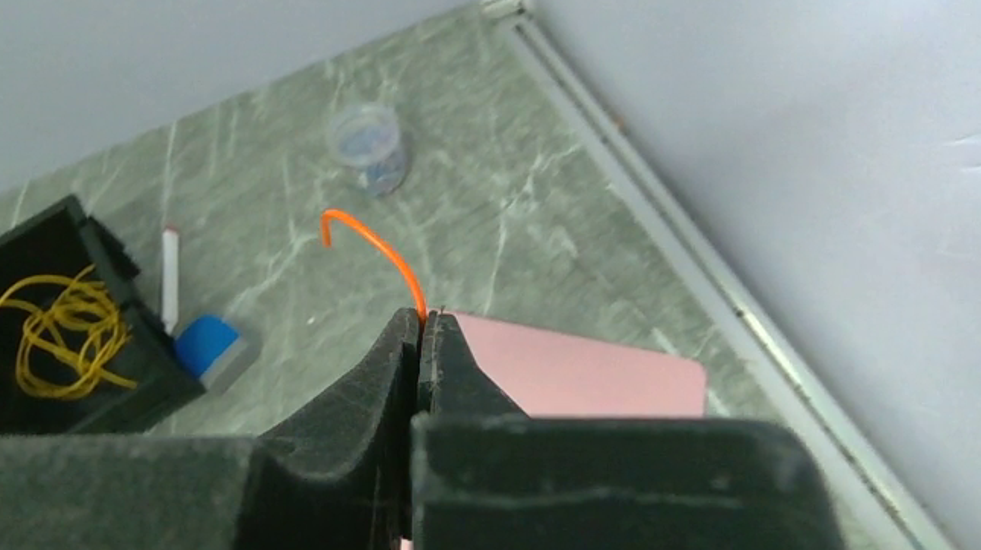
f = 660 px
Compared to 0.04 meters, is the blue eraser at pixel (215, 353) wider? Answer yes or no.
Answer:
Yes.
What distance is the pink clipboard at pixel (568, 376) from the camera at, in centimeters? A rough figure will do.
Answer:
The pink clipboard at pixel (568, 376) sits about 46 centimeters away.
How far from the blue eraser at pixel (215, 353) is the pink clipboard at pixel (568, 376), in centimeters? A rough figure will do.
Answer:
They're about 25 centimeters apart.
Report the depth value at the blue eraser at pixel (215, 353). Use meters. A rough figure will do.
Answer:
Around 0.48 meters.
